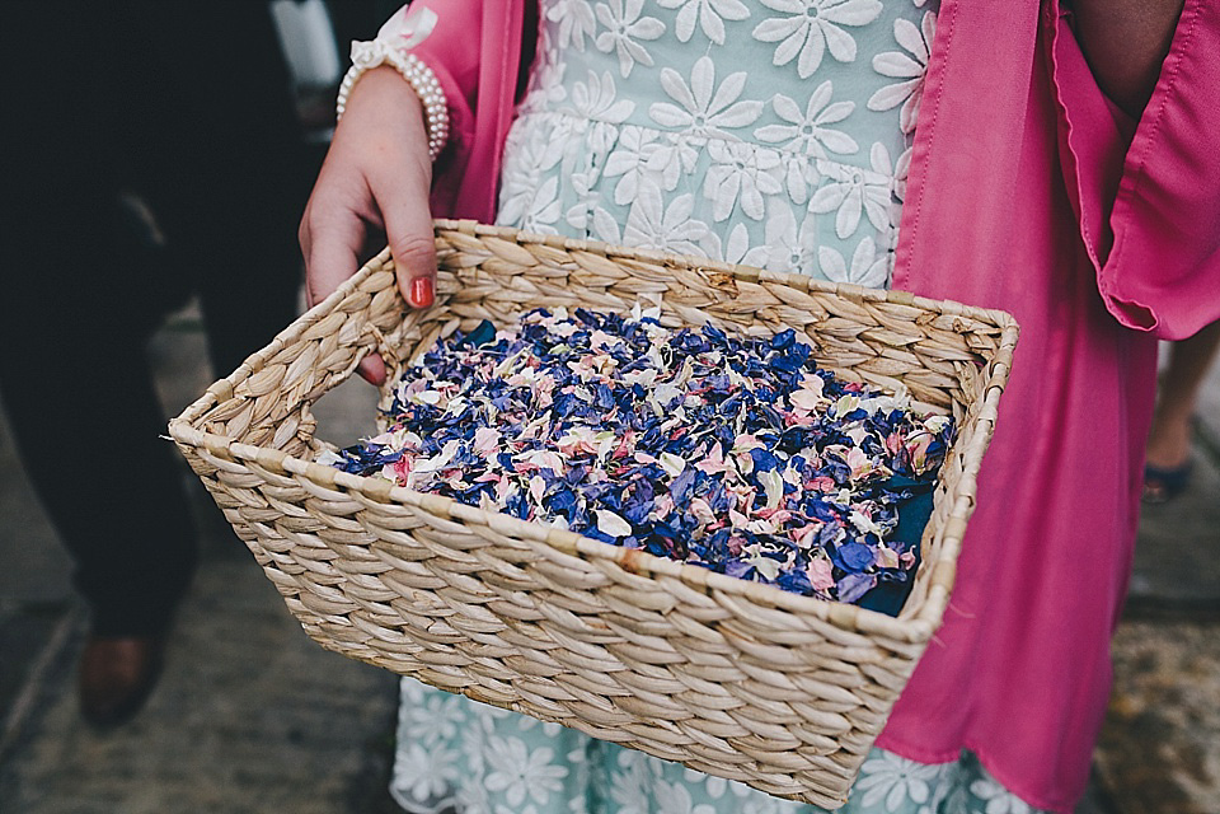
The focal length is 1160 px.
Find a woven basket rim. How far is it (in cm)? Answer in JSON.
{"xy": [601, 550], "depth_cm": 53.7}
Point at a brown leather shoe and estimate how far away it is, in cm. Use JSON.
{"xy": [117, 677], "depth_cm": 122.6}
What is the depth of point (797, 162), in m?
0.728
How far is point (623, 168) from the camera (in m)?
0.769
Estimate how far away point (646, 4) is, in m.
0.728
